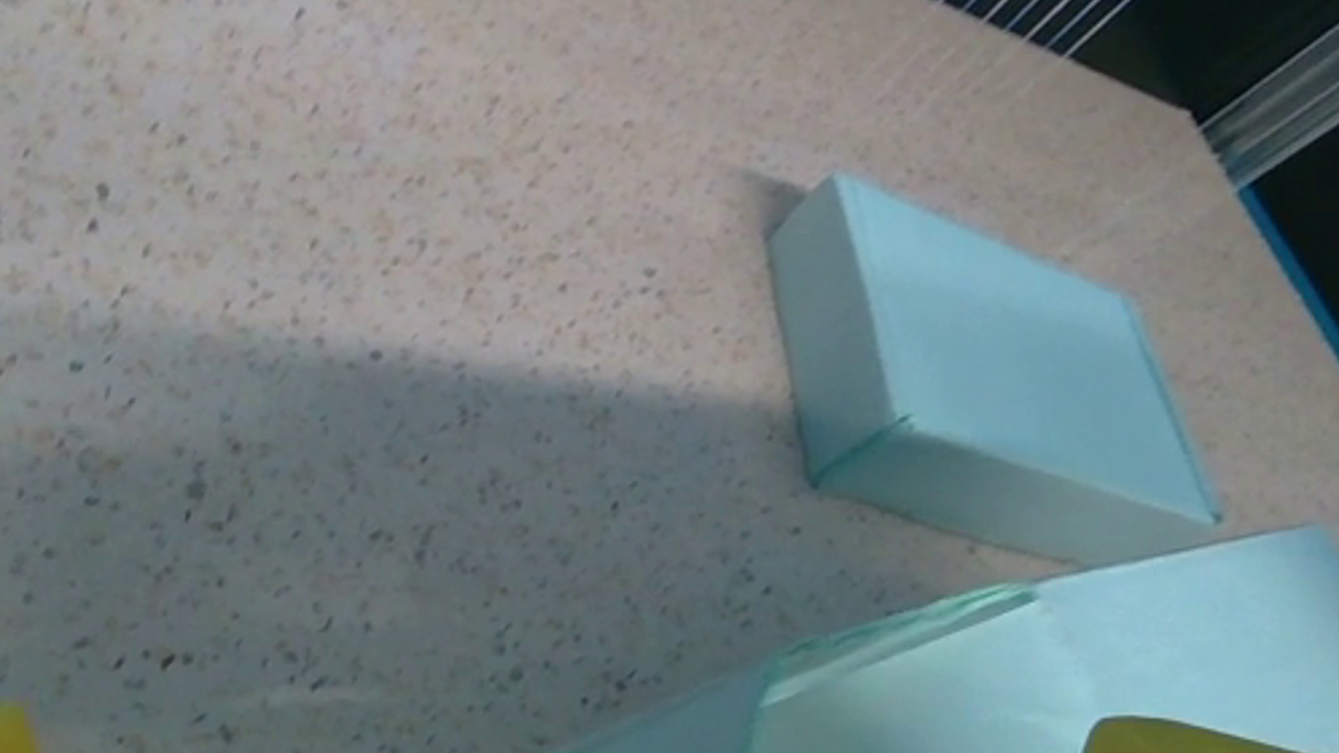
Estimate the actual length of the pale teal paper box at 980,391. Measure in millimeters. -> 166 millimetres.
What's the range from the camera to the pale teal paper box at 980,391? Measure in millimeters. -> 331 millimetres.
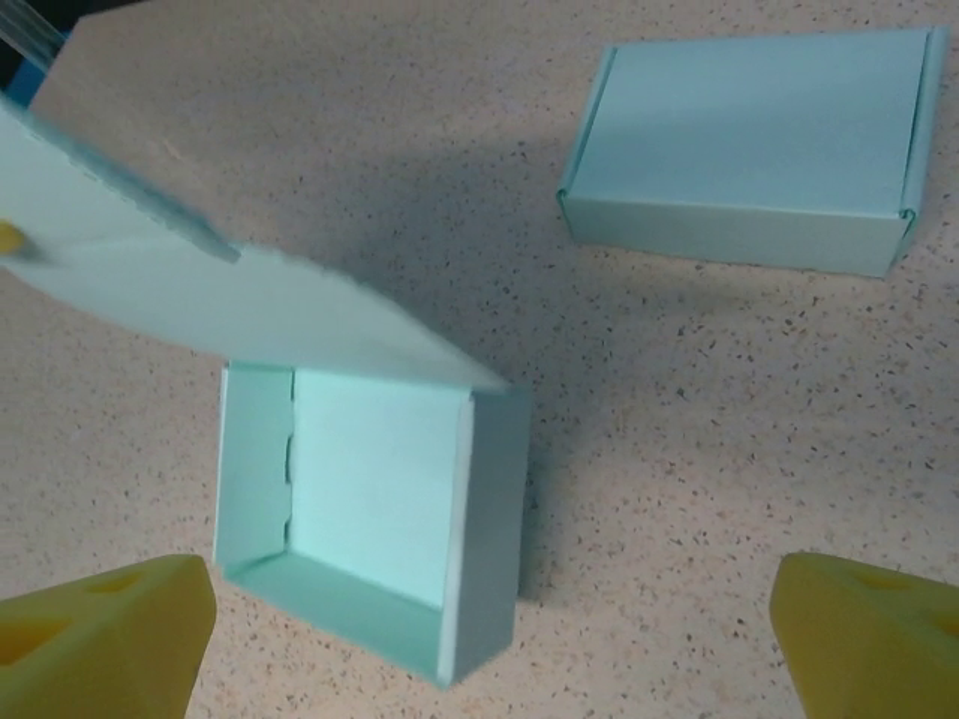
What's the range from the camera to the pale teal paper box at 754,150? Measure in millimeters. -> 263 millimetres.
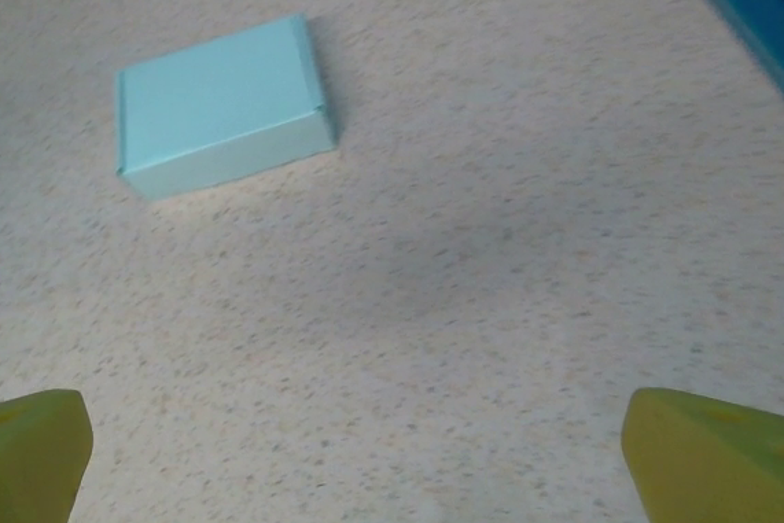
What's the range from the camera to the pale teal paper box at 224,109? Measure in millimeters. -> 378 millimetres.
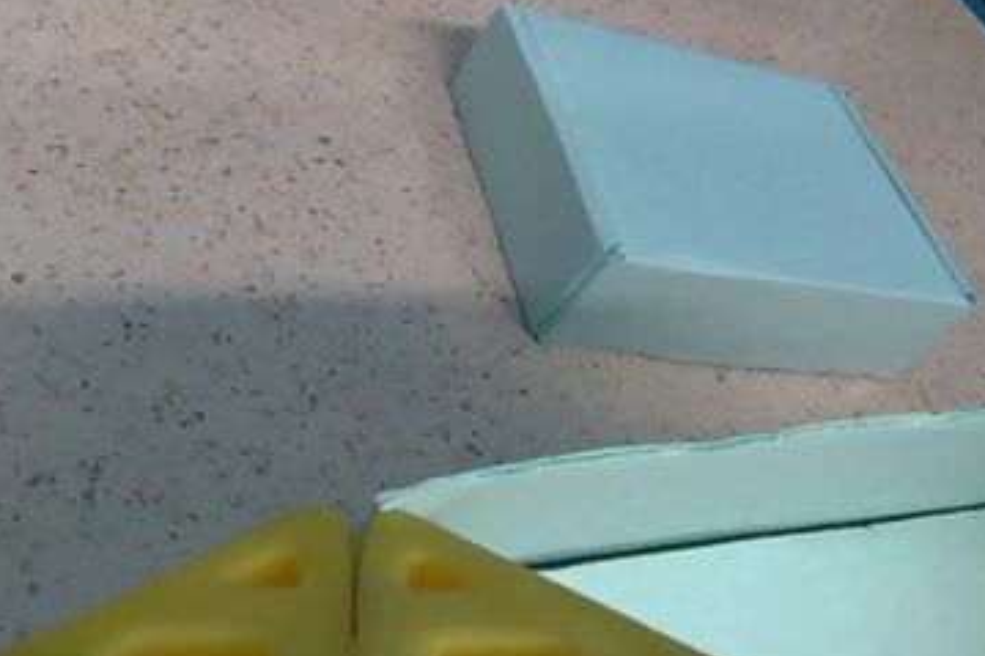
What's the range from the camera to the paper box at 698,207? Measure in millimeters. -> 314 millimetres.
